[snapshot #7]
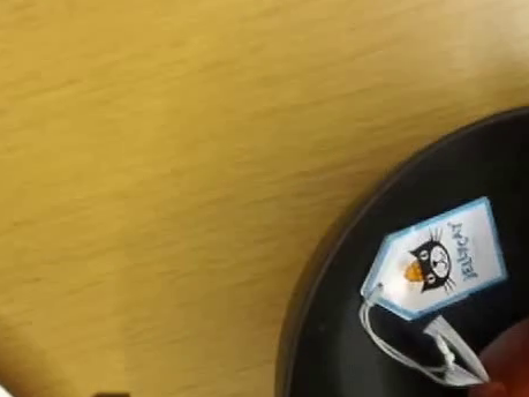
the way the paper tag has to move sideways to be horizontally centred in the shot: left.
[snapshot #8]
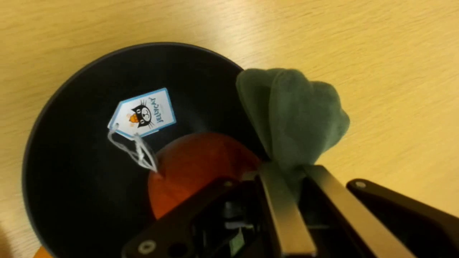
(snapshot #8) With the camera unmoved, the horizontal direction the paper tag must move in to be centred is right.
